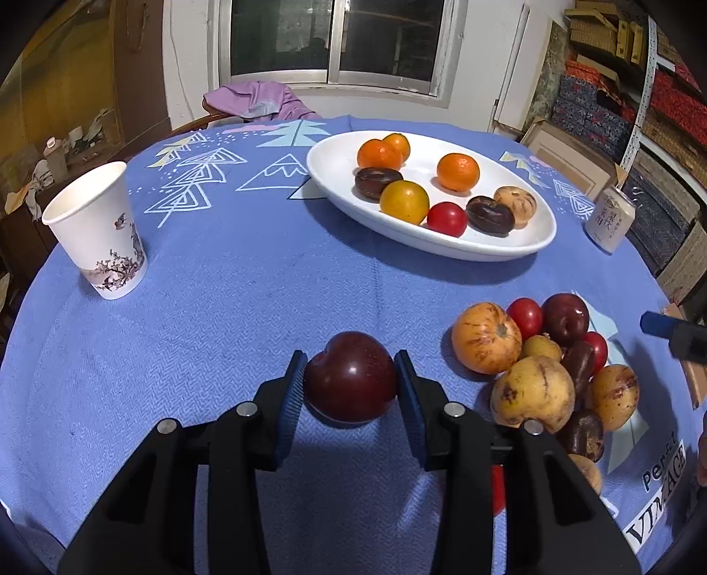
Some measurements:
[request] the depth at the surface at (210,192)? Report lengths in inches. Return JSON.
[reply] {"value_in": 9.6}
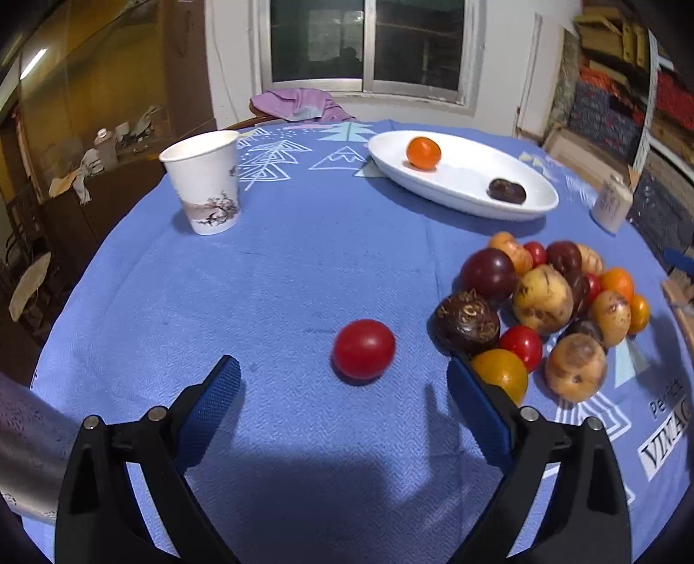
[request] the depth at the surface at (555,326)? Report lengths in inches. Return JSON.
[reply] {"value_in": 5.2}
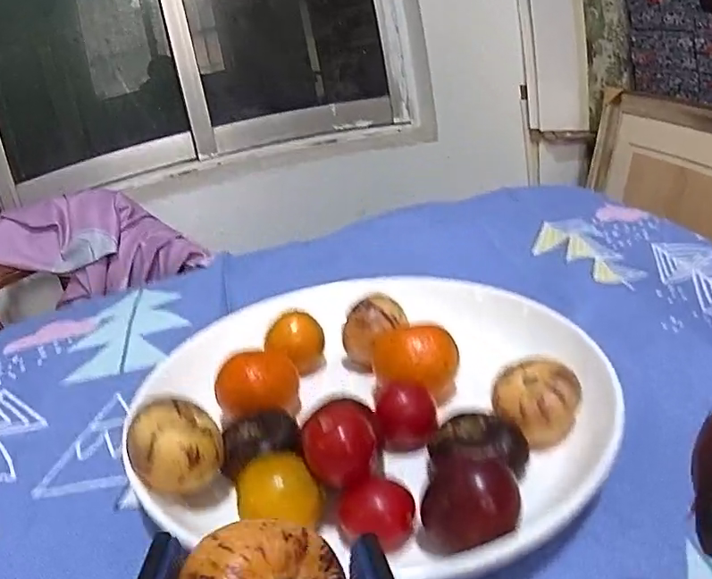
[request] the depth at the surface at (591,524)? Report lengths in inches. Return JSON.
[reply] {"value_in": 8.5}
